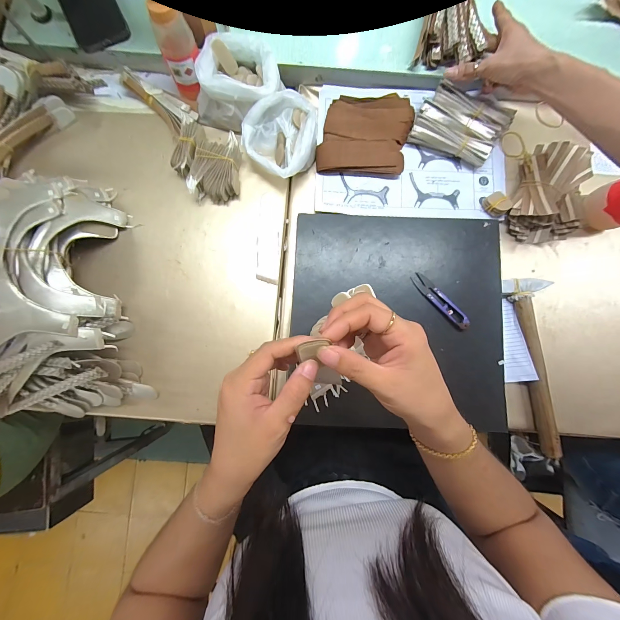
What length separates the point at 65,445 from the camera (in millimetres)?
645

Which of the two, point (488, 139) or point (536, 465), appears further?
point (536, 465)

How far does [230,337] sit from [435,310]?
30.0 cm

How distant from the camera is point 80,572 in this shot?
102.7 centimetres

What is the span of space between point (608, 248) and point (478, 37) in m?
0.37

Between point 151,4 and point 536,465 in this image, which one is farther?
point 536,465

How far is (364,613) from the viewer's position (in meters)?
0.18

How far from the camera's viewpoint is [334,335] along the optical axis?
206 mm

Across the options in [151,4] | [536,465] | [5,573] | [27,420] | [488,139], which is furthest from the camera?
[5,573]

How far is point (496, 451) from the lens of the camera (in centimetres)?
86.8

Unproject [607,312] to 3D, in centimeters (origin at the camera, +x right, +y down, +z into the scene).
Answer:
(45.1, 0.3, 41.3)

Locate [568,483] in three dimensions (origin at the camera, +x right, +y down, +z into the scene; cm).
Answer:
(57.4, 38.6, 60.5)

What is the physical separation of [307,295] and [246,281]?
0.10 meters

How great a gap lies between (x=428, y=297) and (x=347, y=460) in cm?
26.5

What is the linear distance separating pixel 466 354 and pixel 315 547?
0.30 metres

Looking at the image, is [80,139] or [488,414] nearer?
[488,414]

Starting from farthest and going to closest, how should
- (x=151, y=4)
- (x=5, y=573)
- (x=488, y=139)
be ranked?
1. (x=5, y=573)
2. (x=488, y=139)
3. (x=151, y=4)

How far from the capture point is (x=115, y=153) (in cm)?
43.4

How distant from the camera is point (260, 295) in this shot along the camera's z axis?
41.1cm

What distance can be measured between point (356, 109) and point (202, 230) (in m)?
0.30

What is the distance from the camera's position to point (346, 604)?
0.18 m

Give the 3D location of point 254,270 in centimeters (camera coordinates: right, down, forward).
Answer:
(-8.4, -5.9, 41.4)

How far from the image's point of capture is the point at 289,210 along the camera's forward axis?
1.422 ft
